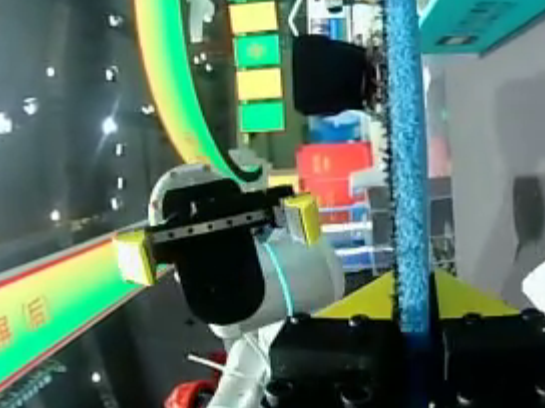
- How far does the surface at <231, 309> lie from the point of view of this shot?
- It's about 12.7 inches away.
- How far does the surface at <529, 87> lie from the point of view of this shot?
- It's about 17.2 inches away.
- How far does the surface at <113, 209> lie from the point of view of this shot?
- It's about 280.2 inches away.
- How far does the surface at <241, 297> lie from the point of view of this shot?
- It's about 12.7 inches away.
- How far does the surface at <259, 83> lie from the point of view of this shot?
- It's about 284.7 inches away.
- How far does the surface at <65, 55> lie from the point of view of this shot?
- It's about 225.0 inches away.
